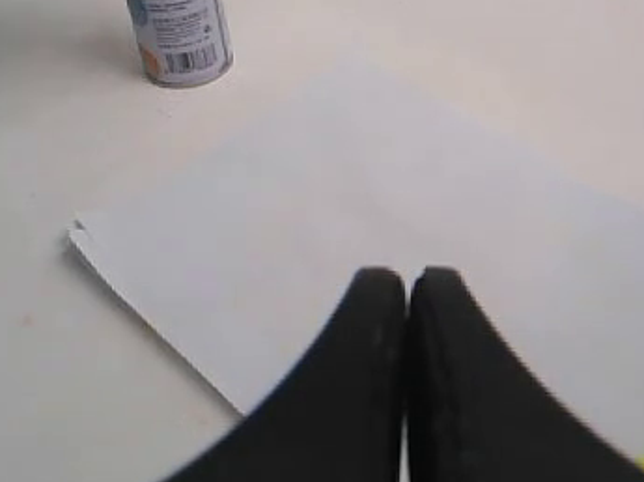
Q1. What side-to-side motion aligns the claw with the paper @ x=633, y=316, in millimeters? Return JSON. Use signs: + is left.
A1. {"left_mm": -117}

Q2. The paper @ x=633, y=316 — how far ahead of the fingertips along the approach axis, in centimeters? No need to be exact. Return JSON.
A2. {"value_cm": 28}

